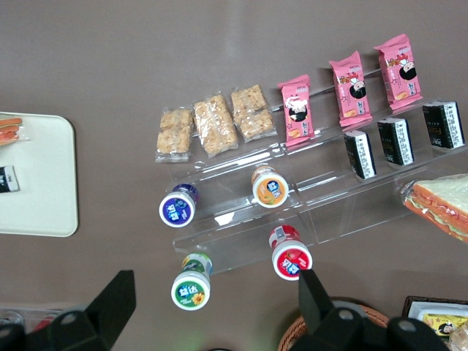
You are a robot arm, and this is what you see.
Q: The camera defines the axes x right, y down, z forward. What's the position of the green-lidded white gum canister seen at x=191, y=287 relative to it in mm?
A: -66, 159, 401
